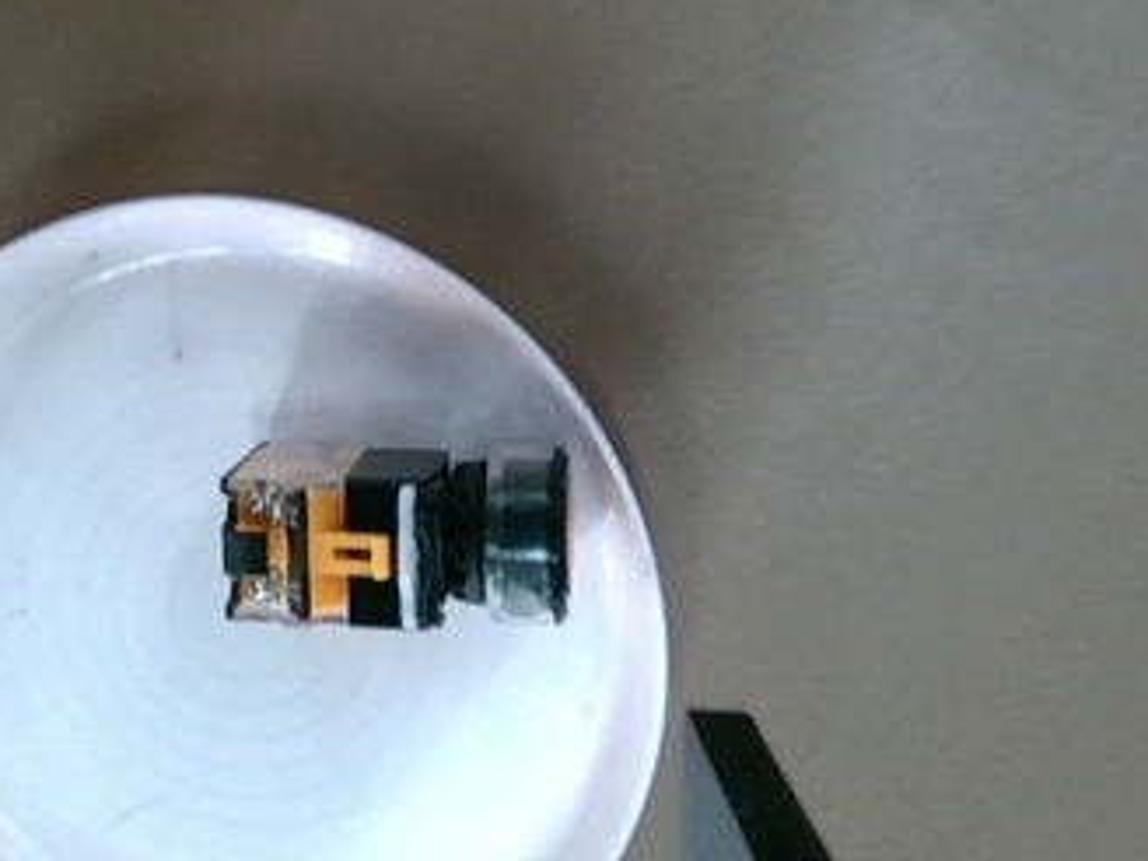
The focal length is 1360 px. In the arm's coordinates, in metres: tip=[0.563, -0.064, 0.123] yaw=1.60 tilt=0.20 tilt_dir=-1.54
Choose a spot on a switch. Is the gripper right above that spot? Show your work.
Switch: pixel (397, 547)
Spot straight below the gripper: (425, 505)
Offset right in the image ≈ -0.005 m
Offset up in the image ≈ -0.008 m
Image right, in the arm's axes = (cos(yaw), sin(yaw)) = (cos(1.60), sin(1.60)) = (-0.029, 1.000)
Image up, in the arm's axes = (-sin(yaw), cos(yaw)) = (-1.000, -0.029)
Move = offset right × image right + offset up × image up = -0.005 × (-0.029, 1.000) + (-0.008) × (-1.000, -0.029) = (0.008, -0.005) m
New position = tip + move = (0.563, -0.064) + (0.008, -0.005) = (0.571, -0.069) m
Distance to move = √(0.008² + (-0.005)²) = 0.009 m
Lined up (within 0.02 m)? 0.009 < 0.02, so yes
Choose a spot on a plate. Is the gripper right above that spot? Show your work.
Plate: pixel (64, 810)
Spot straight below the gripper: (425, 505)
Offset right in the image ≈ -0.090 m
Offset up in the image ≈ -0.086 m
Image right, in the arm's axes = (cos(yaw), sin(yaw)) = (cos(1.60), sin(1.60)) = (-0.029, 1.000)
Image up, in the arm's axes = (-sin(yaw), cos(yaw)) = (-1.000, -0.029)
Move = offset right × image right + offset up × image up = -0.090 × (-0.029, 1.000) + (-0.086) × (-1.000, -0.029) = (0.089, -0.088) m
New position = tip + move = (0.563, -0.064) + (0.089, -0.088) = (0.652, -0.152) m
Distance to move = √(0.089² + (-0.088)²) = 0.125 m
Lined up (within 0.02 m)? 0.125 ≥ 0.02, so no
